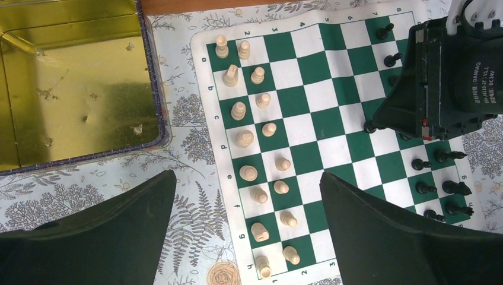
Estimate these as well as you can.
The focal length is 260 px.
Question: Does the board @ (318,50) lie left or right of the jaws?
Answer: Right.

Question: Quick one: is the black chessmen @ (453,188) leftward of the tool tip?
Answer: Nope.

Question: How far does the arm still need to advance before the fingertips are even with the black pawn @ (420,164)?
Answer: About 0.112 m.

Question: How far must you still advance to be level with the black chessmen @ (453,188)?
Answer: About 0.087 m.

Question: The gripper must shift which way to line up with the black pawn @ (420,164), left or right?
Answer: Right.

